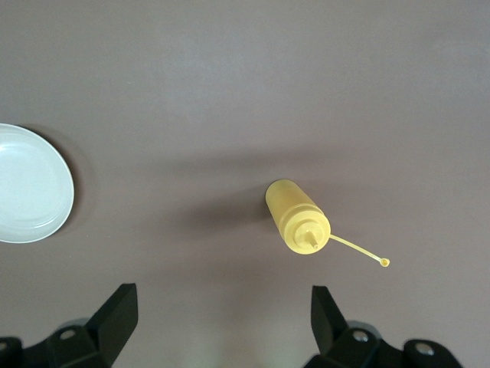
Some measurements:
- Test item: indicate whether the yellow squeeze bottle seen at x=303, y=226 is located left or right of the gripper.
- Right
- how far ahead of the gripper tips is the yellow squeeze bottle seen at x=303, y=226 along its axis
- 7.5 in
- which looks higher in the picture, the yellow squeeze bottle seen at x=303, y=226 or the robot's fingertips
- The yellow squeeze bottle seen at x=303, y=226
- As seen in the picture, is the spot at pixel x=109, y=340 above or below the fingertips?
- Below
